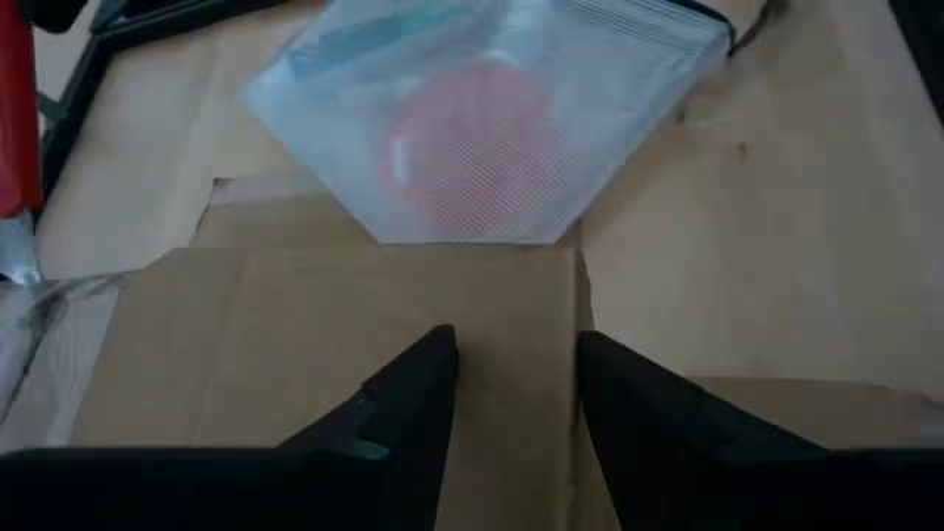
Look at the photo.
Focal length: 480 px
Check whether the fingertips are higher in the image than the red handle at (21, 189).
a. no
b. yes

a

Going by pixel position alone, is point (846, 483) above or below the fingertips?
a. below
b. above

a

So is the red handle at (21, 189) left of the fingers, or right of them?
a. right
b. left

b

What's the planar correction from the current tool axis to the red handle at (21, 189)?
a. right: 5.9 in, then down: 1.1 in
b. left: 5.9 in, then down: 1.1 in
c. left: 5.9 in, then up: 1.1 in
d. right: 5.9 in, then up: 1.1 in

c

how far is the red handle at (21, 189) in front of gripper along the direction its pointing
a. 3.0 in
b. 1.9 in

b

